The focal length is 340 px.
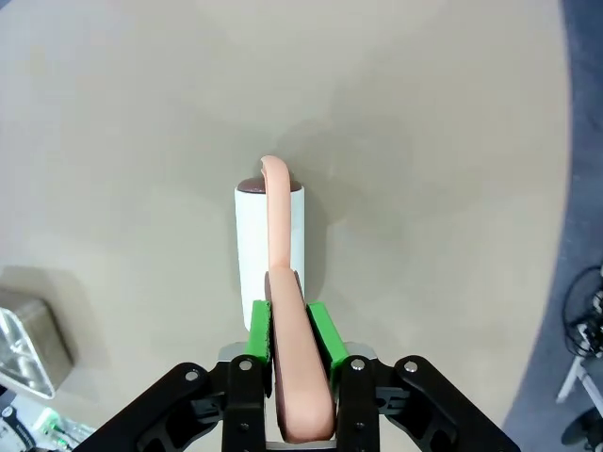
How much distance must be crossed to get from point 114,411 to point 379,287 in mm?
388

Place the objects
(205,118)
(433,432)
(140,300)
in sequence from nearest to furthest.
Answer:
(433,432) → (205,118) → (140,300)

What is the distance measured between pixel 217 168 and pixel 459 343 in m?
0.242

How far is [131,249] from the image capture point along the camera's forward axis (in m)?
0.278

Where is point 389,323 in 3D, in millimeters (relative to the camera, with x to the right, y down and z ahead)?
(70, 73, 262)

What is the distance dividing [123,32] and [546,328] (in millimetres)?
1579

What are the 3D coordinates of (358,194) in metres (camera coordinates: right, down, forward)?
(0.039, -0.026, 0.234)

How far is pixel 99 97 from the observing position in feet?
0.782

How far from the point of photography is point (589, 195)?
3.104ft

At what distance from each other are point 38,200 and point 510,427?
6.538 ft

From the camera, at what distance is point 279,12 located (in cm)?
20.1

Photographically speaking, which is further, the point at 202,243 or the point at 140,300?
the point at 140,300

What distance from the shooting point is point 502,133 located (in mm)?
203

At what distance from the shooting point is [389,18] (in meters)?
0.191

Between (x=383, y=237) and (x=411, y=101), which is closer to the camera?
(x=411, y=101)

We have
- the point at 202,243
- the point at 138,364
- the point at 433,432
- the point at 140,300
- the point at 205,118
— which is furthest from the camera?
the point at 138,364

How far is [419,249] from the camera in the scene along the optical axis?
240 mm

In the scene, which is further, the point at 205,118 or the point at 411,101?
the point at 205,118

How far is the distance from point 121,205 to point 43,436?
0.813m

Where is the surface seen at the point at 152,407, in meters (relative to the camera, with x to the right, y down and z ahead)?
(-0.044, 0.051, 0.084)

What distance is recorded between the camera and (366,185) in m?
0.231

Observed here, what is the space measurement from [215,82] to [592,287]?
1549mm

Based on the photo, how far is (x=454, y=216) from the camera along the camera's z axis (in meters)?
0.228
